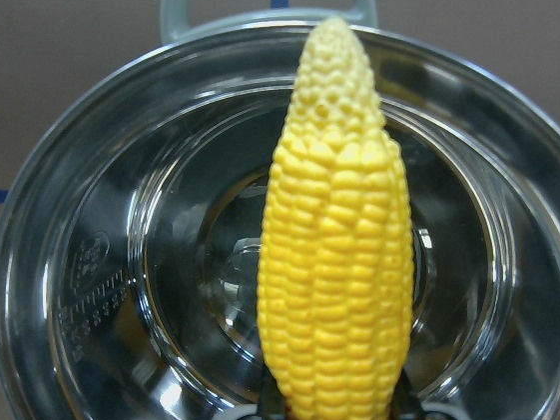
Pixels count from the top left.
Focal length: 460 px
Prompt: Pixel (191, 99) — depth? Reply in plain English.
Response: From the viewpoint of this photo, pixel (191, 99) is 159 mm away.

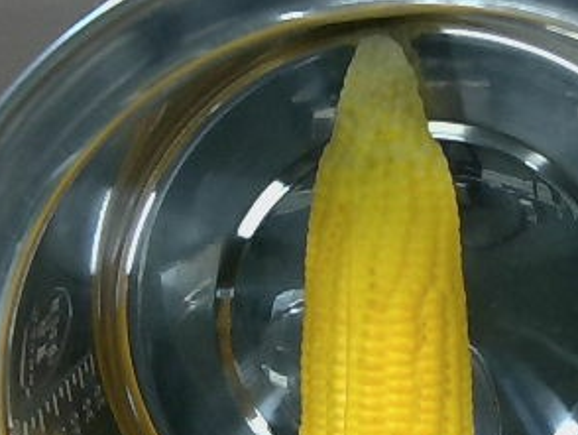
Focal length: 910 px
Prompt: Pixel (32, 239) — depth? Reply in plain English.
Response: From the viewpoint of this photo, pixel (32, 239) is 216 mm away.

